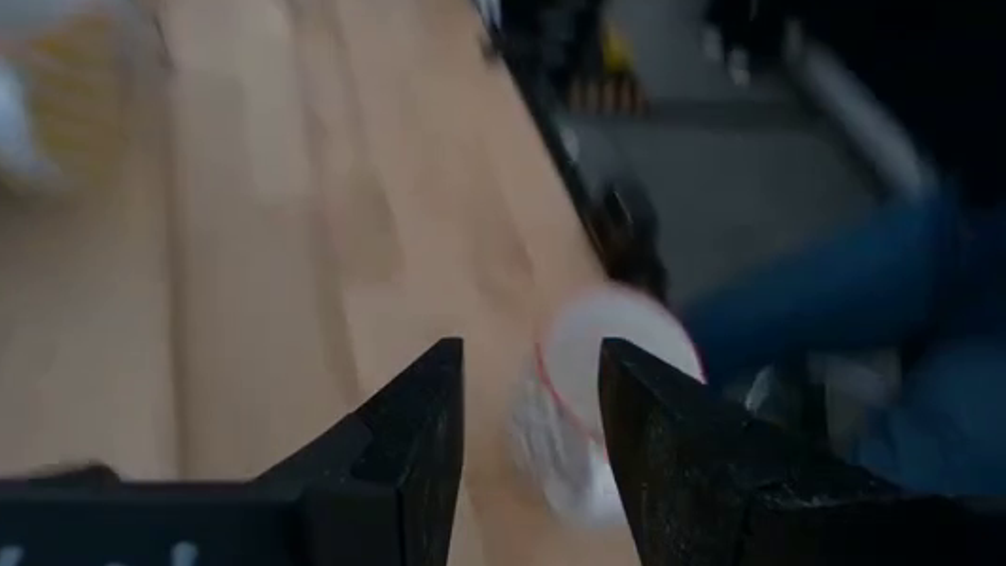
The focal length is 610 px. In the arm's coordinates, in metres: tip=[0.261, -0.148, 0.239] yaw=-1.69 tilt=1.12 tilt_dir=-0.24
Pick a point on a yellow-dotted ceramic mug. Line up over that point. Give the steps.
Yellow-dotted ceramic mug: at (55, 101)
Spot straight below the gripper: below the image
Error right in the image ≈ -0.192 m
Error up in the image ≈ 0.188 m
Image right, in the arm's axes = (cos(yaw), sin(yaw)) = (cos(-1.69), sin(-1.69)) = (-0.119, -0.993)
Image up, in the arm's axes = (-sin(yaw), cos(yaw)) = (0.993, -0.119)
Move = error right · image right + error up · image up = -0.192 · (-0.119, -0.993) + 0.188 · (0.993, -0.119) = (0.210, 0.168) m
New position = tip + move = (0.261, -0.148) + (0.210, 0.168) = (0.471, 0.020) m
Distance to move = √(0.210² + 0.168²) = 0.269 m
Already lined up (within 0.02 m)? 0.269 ≥ 0.02, so no
